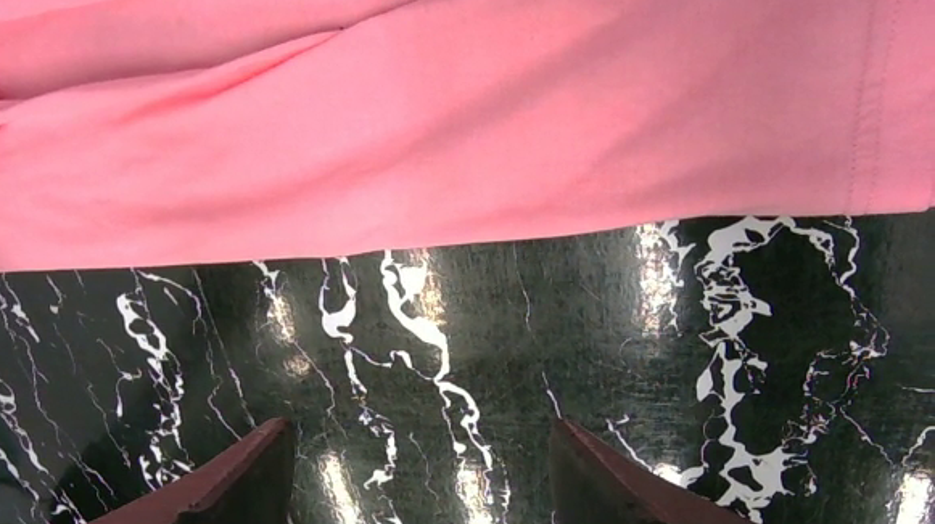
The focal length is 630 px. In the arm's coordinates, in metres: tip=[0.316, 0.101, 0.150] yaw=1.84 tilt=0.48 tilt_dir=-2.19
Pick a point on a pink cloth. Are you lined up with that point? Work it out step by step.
Pink cloth: at (127, 110)
Where the gripper would land: (526, 241)
Offset right in the picture: about -0.185 m
Offset up in the picture: about 0.049 m
Picture right, in the arm's axes = (cos(yaw), sin(yaw)) = (cos(1.84), sin(1.84)) = (-0.266, 0.964)
Picture up, in the arm's axes = (-sin(yaw), cos(yaw)) = (-0.964, -0.266)
Move = offset right * picture right + offset up * picture up = -0.185 * (-0.266, 0.964) + 0.049 * (-0.964, -0.266) = (0.002, -0.191) m
Target = tip + move = (0.316, 0.101) + (0.002, -0.191) = (0.318, -0.090) m
Length of the move = sqrt(0.002^2 + (-0.191)^2) = 0.191 m
Lined up (within 0.02 m)? 0.191 >= 0.02, so no
